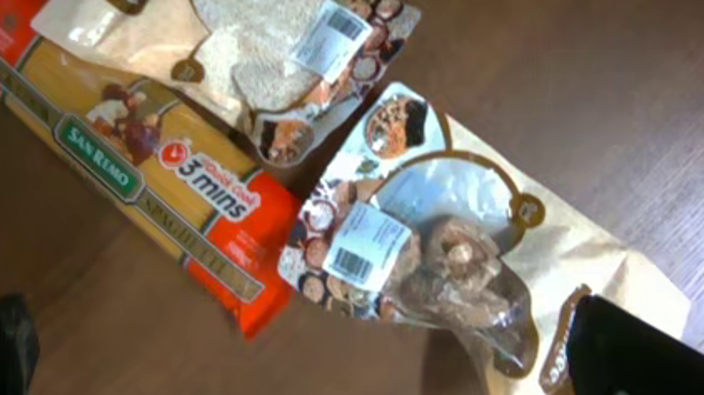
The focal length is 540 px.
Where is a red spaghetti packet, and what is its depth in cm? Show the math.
Position in the image: (192, 190)
Opposite edges: (99, 190), (179, 102)
Span in pixels = sqrt((179 - 99)**2 + (190 - 102)**2) = 119 px
Physical span ~ 8.1 cm
Distance = focal length * physical span / span in pixels = 540 * 8.1 / 119 = 36.8 cm
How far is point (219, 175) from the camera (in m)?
0.357
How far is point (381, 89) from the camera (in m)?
0.379
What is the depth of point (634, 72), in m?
0.359
